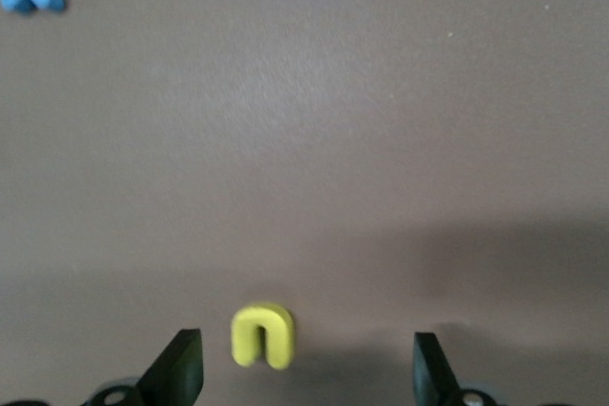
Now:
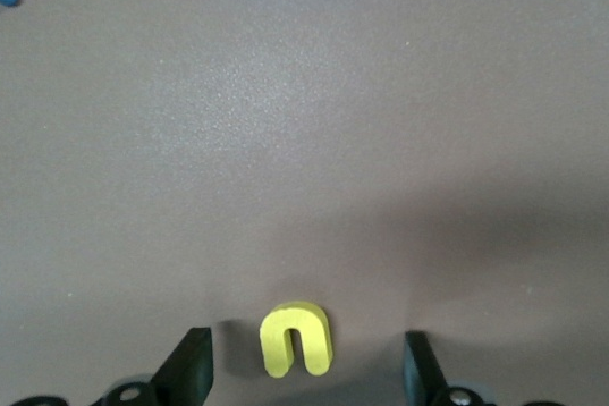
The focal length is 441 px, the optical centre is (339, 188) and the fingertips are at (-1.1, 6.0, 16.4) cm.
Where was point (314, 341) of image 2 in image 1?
[277, 339]
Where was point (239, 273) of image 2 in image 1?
[223, 272]
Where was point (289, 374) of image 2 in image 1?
[255, 365]
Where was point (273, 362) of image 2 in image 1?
[241, 353]
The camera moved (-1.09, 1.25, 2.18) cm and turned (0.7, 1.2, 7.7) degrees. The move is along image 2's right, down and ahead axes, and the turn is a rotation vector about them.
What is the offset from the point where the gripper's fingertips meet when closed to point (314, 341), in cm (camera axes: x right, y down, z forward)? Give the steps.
Match in image 1: (277, 339)
Lens distortion: small
With the camera's turn undone = (277, 339) rotated by (-0.7, -1.2, -7.7) degrees = (289, 353)
Parallax in x = 289 - 314 = -25 px
Pixels from centre = 289 - 339 = -50 px
Depth = (focal length * move right - pixels from centre * move ahead) / parallax = (441 * (-1.09) - (-50) * 2.18) / (-25) = (-480.69 - (-109)) / (-25) = -371.69 / (-25) = 14.9 cm
Right of the camera = (x - centre x) * depth / focal length = (314 - 339) * 14.9 / 441 = -0.8 cm
Down from the camera = (y - centre y) * depth / focal length = (341 - 188) * 14.9 / 441 = 5.2 cm
From the fingertips = (right, down, depth) - fingertips = (-0.8, 5.2, 14.9) - (-1.1, 6.0, 16.4) = (0.3, -0.8, -1.5) cm
Between the fingers? yes
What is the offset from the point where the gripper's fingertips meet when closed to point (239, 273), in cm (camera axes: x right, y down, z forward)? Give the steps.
Match in image 1: (223, 272)
Lens distortion: small
With the camera's turn undone = (223, 272) rotated by (-0.7, -1.2, -7.7) degrees = (226, 294)
Parallax in y = 294 - 273 = 21 px
Pixels from centre = 294 - 188 = 106 px
Depth = (focal length * move down - pixels from centre * move ahead) / parallax = (441 * 1.25 - 106 * 2.18) / 21 = (551.25 - 231.08) / 21 = 320.17 / 21 = 15.2 cm
Right of the camera = (x - centre x) * depth / focal length = (239 - 339) * 15.2 / 441 = -3.4 cm
Down from the camera = (y - centre y) * depth / focal length = (273 - 188) * 15.2 / 441 = 2.9 cm
From the fingertips = (right, down, depth) - fingertips = (-3.4, 2.9, 15.2) - (-1.1, 6.0, 16.4) = (-2.3, -3.1, -1.2) cm
Between the fingers? no
